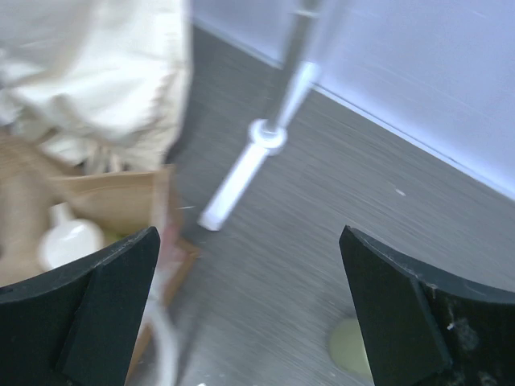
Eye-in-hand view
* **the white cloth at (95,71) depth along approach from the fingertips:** 282 mm
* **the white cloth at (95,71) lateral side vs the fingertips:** Left
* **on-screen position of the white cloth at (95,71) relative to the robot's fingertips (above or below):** Above
